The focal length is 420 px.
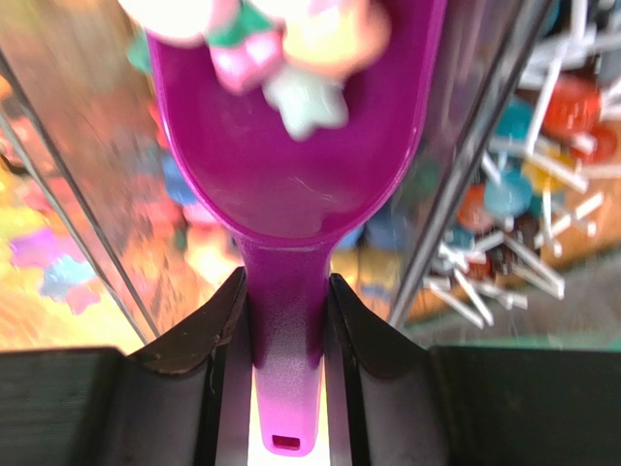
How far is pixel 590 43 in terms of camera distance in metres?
0.115

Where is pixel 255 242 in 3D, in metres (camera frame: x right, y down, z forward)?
(-0.013, 0.002, 0.097)

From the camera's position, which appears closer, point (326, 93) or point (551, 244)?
point (326, 93)

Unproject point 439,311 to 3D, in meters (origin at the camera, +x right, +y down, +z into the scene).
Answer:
(0.076, 0.047, 0.252)

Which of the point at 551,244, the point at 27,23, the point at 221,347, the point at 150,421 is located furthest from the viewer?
the point at 551,244

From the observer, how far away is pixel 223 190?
0.098m

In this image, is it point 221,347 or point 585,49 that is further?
point 585,49

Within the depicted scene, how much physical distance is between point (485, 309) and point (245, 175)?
0.190 metres

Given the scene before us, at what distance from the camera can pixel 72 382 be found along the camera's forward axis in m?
0.032

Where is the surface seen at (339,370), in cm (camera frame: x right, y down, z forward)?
(0.5, 2.6, 8.0)

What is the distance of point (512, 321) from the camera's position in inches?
8.90

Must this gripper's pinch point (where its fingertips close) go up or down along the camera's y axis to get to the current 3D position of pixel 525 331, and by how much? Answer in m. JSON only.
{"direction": "down", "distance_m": 0.034}

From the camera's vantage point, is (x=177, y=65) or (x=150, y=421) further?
(x=177, y=65)

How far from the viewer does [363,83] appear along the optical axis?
0.093 metres

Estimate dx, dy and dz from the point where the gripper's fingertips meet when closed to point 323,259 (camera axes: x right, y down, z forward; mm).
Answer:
(10, -10, -46)

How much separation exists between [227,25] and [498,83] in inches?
2.79

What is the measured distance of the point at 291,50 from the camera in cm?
8.6

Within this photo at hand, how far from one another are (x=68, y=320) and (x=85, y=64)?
0.636 feet

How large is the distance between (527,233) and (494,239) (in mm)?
15

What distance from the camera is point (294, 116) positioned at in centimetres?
9.5

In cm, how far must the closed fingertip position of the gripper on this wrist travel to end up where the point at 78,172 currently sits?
8.8

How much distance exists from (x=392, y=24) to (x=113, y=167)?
0.112 m

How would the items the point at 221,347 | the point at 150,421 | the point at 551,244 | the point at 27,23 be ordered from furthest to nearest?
the point at 551,244
the point at 27,23
the point at 221,347
the point at 150,421

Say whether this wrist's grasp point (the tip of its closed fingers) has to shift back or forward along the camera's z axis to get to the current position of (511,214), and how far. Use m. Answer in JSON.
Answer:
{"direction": "forward", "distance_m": 0.022}

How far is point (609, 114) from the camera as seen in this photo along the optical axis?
141 millimetres

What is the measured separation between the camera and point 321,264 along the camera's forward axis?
10.4cm

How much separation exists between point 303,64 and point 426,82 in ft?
0.085
